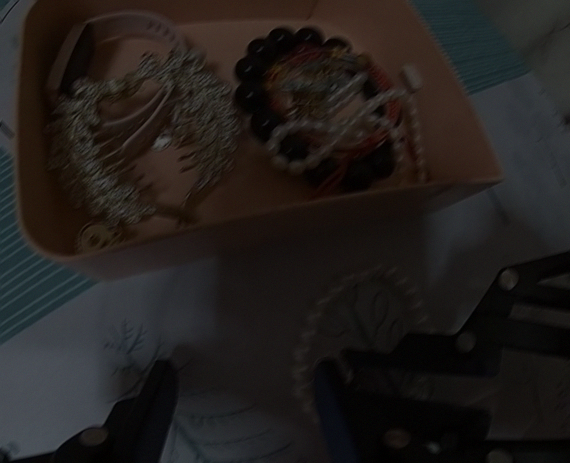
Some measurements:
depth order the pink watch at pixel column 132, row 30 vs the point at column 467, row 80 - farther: point at column 467, row 80
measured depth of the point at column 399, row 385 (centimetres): 14.6
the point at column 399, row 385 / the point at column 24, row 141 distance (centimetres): 17.4
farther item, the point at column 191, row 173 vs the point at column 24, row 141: point at column 191, row 173
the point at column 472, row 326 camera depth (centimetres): 11.3
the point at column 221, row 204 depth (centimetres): 13.9
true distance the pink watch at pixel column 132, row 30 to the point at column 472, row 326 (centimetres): 19.3
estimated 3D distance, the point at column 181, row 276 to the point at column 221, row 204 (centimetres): 3.2
